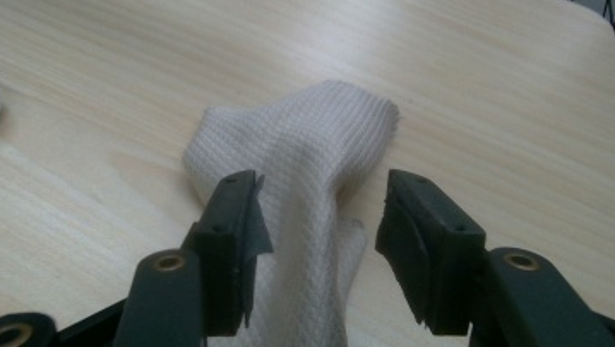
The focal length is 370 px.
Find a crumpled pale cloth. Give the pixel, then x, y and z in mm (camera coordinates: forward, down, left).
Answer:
(300, 190), at (130, 6, 3)

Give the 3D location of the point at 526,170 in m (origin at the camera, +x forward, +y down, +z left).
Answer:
(0.216, -0.002, -0.123)

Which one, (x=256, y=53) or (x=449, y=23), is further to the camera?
(x=449, y=23)

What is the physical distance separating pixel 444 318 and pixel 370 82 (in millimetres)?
173

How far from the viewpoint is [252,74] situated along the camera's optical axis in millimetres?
207

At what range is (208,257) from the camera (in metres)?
0.070

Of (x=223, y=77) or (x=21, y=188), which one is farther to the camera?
(x=223, y=77)

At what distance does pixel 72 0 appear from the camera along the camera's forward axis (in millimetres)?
207

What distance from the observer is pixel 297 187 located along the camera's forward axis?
0.132 m

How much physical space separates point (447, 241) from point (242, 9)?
0.711ft

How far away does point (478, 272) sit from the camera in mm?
73

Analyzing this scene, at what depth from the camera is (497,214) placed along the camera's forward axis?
0.631 ft

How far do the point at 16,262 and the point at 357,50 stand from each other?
21.1cm

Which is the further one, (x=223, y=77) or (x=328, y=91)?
(x=223, y=77)

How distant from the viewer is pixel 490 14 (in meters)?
0.311

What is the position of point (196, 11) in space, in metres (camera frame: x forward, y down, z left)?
(0.227, -0.101, 0.069)

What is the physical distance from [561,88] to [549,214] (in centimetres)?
12.1

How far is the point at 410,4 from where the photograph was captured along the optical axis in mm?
292
